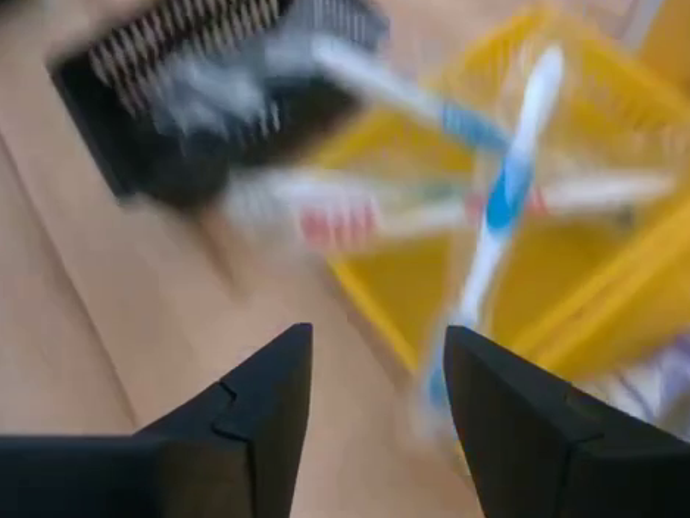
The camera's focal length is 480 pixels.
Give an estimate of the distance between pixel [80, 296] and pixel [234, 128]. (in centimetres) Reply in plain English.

The vector from pixel [80, 296] to pixel [234, 128] has a length of 13.2 cm.

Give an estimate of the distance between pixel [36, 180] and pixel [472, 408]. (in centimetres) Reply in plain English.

The vector from pixel [36, 180] to pixel [472, 408] has a length of 31.2 cm.

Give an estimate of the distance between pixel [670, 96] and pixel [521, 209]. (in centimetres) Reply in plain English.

The vector from pixel [670, 96] to pixel [521, 209] has a length of 8.0 cm.

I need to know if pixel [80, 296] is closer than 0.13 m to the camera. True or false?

false

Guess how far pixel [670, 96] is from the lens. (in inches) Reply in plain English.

Relative to the camera, pixel [670, 96] sits at a depth of 7.4 in.

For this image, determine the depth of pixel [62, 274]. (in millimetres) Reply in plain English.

The camera is separated from pixel [62, 274] by 270 mm.

